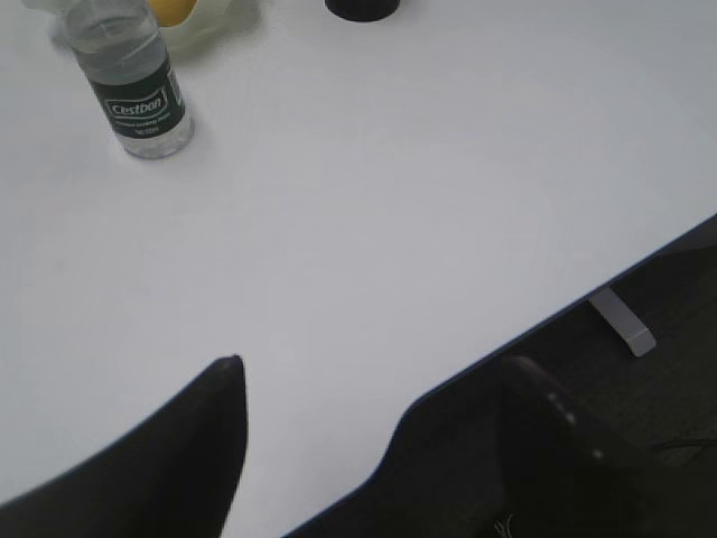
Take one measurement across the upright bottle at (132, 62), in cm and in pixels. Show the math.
Real size ≈ 5.7 cm
Edge pixels: (91, 87), (164, 43)
Apparent size = √((164 - 91)² + (87 - 43)²) = 85 px
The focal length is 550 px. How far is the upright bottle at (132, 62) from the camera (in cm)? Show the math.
Distance from the camera = focal length × real size / apparent size = 550 × 5.7 / 85 = 36.9 cm
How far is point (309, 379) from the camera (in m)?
0.324
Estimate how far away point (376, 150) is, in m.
0.425
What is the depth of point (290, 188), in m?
0.404
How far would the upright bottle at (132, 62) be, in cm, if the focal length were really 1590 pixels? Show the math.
Distance from the camera = focal length × real size / apparent size = 1590 × 5.7 / 85 = 106.6 cm
